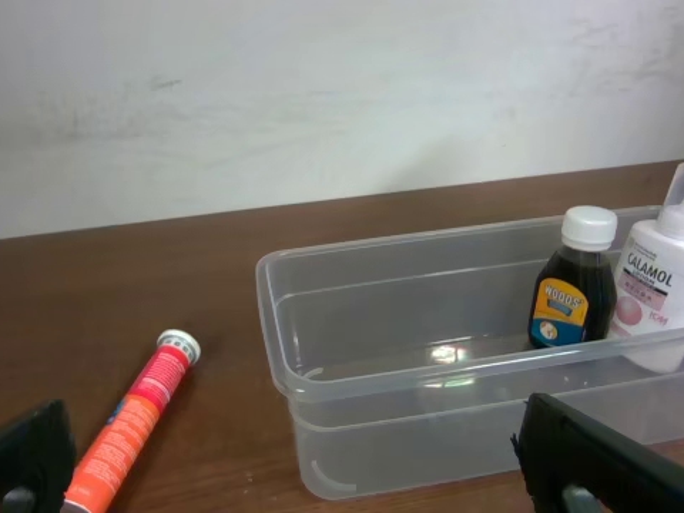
(1) Which way along the image's horizontal axis does the container at 436,385 need to go to meet the orange tube? Choose left or right.
1. left
2. right
Solution: 1
(2) Which horizontal side of the white bottle at 674,261 does the robot's hand occupy in the photo?
1. right
2. left
Solution: 2
(3) Which way in the image, up or down, should the robot move the container at 436,385 to put it at the orange tube?
1. down
2. up
Solution: 1
(4) In the photo, is the container at 436,385 right or left of the dark bottle at 573,297?
1. right
2. left
Solution: 2
(5) Direction in the image for moving the orange tube to the white bottle at 674,261? Choose up or down.
1. up
2. down
Solution: 1
(6) To head to the orange tube, should the dark bottle at 573,297 move down or up in the image?
1. down
2. up
Solution: 1
